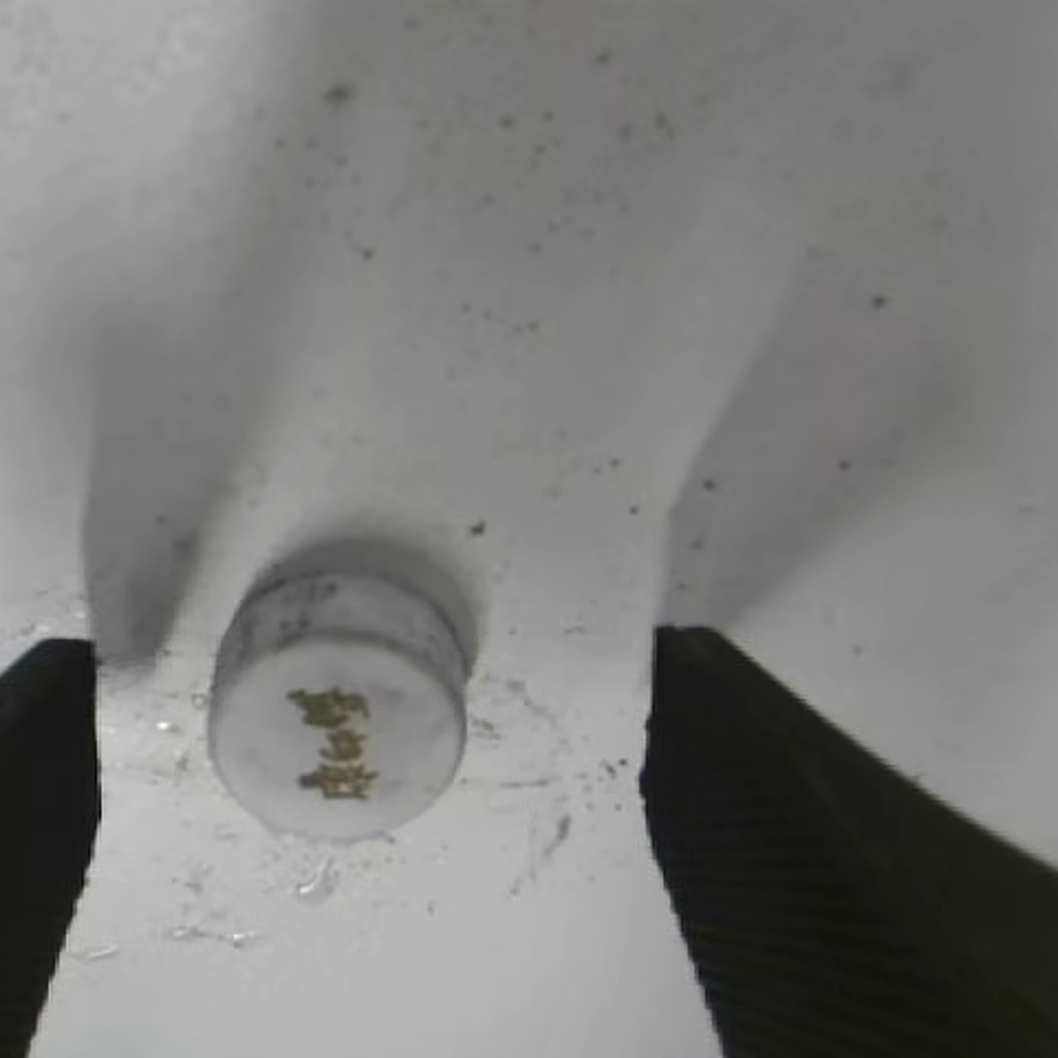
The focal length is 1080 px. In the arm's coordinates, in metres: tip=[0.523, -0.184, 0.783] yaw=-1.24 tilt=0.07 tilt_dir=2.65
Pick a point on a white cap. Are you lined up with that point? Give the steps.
White cap: pixel (338, 732)
Where the gripper would land: (378, 715)
Offset right in the picture ≈ -0.004 m
Offset up in the picture ≈ 0.001 m
Picture right, in the arm's axes = (cos(yaw), sin(yaw)) = (cos(-1.24), sin(-1.24)) = (0.325, -0.946)
Picture up, in the arm's axes = (-sin(yaw), cos(yaw)) = (0.946, 0.325)
Move = offset right · picture right + offset up · picture up = -0.004 · (0.325, -0.946) + 0.001 · (0.946, 0.325) = (0.000, 0.004) m
New position = tip + move = (0.523, -0.184) + (0.000, 0.004) = (0.523, -0.180) m
Length of the move = √(0.000² + 0.004²) = 0.004 m
Lined up (within 0.02 m)? 0.004 < 0.02, so yes
